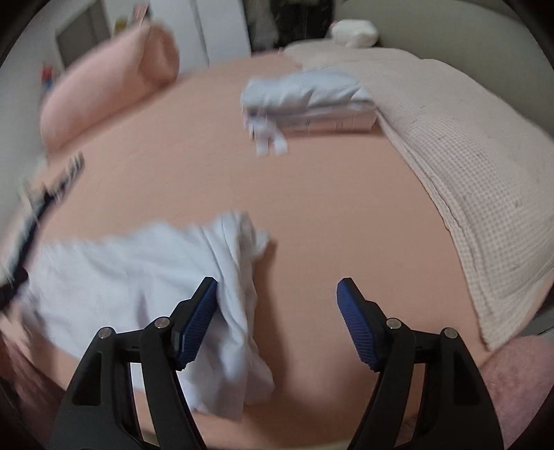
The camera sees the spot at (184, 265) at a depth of 13.2cm.
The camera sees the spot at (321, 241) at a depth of 17.9cm.
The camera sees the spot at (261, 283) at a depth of 16.3cm.
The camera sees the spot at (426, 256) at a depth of 15.3cm.
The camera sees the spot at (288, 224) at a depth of 19.4cm.
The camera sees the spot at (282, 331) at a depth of 13.9cm.
